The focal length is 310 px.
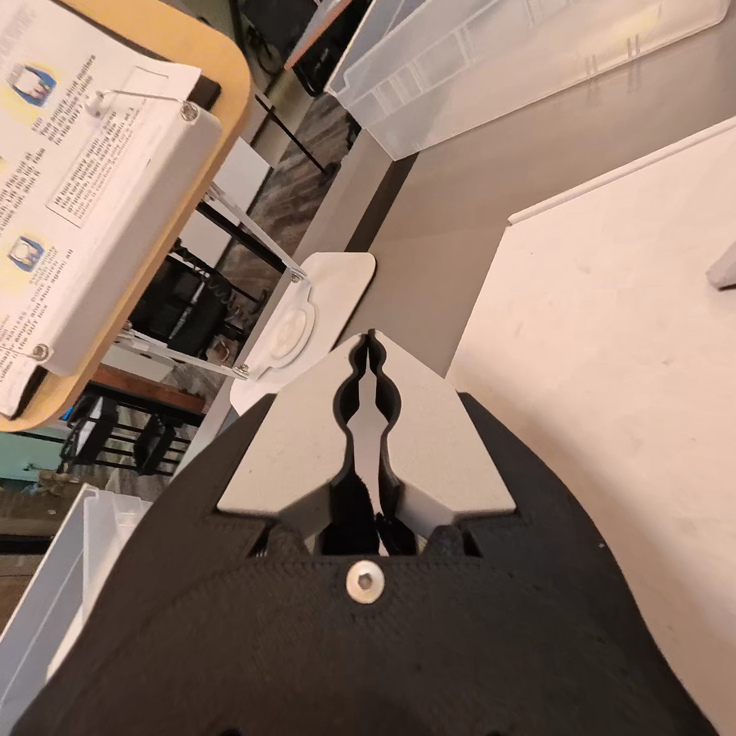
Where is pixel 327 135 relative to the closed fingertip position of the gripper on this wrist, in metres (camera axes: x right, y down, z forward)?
(-0.443, -2.512, 3.200)

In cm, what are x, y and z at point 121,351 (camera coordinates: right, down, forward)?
(-257.5, -17.0, 322.4)

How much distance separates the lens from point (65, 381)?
0.225 meters

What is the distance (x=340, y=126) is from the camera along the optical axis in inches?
123.51

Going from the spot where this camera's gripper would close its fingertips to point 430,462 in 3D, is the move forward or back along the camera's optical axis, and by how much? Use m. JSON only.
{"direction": "back", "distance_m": 0.078}

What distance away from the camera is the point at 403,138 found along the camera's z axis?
0.335m

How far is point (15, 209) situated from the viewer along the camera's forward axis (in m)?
0.231

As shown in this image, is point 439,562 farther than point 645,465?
No

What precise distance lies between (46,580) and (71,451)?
1.600 meters

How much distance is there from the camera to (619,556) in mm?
80

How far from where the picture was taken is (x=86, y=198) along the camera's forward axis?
0.742ft

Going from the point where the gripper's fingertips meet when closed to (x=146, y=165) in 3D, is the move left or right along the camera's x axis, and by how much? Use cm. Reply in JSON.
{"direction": "left", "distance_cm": 15.9}

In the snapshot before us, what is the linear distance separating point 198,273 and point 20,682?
1.952m

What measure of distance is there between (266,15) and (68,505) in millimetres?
4359

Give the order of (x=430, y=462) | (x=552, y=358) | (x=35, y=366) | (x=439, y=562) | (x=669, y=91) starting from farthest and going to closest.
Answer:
(x=35, y=366), (x=669, y=91), (x=552, y=358), (x=430, y=462), (x=439, y=562)

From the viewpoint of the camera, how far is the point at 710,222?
9.2 centimetres

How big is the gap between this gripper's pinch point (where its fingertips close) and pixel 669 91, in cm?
23.2

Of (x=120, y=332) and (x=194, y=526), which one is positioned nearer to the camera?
(x=194, y=526)

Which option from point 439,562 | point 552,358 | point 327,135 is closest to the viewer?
point 439,562

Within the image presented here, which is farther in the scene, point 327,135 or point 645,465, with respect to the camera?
point 327,135

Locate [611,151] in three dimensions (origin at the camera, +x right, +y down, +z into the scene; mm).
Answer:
(150, -133, 190)

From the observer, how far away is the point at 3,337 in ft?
0.734

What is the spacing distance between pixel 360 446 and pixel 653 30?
0.323m

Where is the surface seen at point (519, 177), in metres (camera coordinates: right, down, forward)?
(0.113, -0.143, 0.231)

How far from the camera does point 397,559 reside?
0.052 meters

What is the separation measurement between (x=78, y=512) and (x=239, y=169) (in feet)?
15.684

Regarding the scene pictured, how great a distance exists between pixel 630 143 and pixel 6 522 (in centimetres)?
394.1
